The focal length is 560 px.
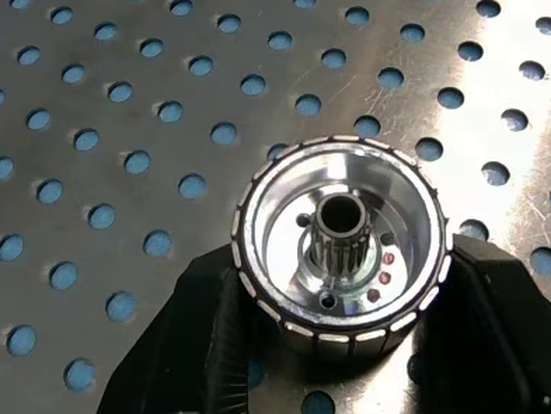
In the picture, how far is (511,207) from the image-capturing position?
115 millimetres

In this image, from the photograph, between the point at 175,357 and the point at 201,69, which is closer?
the point at 175,357

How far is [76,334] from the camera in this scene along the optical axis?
0.372ft

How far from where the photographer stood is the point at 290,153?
0.359 ft

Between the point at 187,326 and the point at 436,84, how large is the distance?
86mm

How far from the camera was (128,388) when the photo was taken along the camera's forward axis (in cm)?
7.1

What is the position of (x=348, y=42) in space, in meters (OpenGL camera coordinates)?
(0.019, 0.042, -0.139)

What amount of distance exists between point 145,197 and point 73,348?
0.115ft

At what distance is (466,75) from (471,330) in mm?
70

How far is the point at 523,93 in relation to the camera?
12.8 centimetres

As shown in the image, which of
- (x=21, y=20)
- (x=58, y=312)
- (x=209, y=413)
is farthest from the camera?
(x=21, y=20)

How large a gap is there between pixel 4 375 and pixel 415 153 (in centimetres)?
9.7

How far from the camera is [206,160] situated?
127 millimetres

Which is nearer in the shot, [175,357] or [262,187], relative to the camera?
[175,357]

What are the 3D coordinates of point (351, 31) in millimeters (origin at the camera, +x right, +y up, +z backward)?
(20, 46, -141)

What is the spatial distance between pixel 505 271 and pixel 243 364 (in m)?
0.047

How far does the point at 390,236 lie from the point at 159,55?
0.260ft

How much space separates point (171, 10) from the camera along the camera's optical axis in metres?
0.150

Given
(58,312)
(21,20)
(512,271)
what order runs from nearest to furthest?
(512,271) < (58,312) < (21,20)

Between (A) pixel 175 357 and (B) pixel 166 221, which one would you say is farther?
(B) pixel 166 221

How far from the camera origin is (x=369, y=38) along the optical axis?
5.49 inches

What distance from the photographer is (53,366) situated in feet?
0.365

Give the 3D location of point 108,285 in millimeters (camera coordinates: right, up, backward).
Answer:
(-35, -16, -117)
